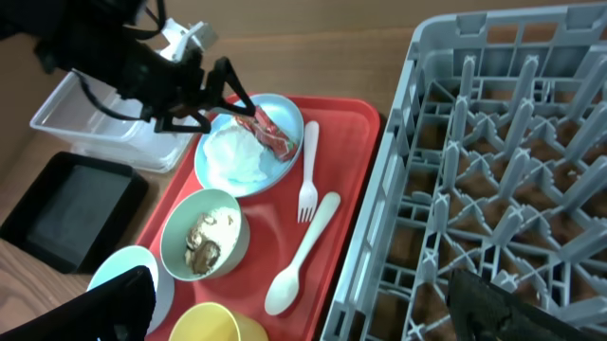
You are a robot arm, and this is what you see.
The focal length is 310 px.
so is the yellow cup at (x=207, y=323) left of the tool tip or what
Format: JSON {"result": true}
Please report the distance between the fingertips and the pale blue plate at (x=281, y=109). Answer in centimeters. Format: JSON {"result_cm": 40.5}
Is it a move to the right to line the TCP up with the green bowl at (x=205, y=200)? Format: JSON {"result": false}
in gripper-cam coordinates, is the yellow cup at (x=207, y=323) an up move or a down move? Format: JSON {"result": "down"}
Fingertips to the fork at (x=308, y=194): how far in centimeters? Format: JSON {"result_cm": 29.9}
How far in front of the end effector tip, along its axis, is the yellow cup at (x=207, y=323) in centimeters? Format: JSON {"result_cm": 14.6}
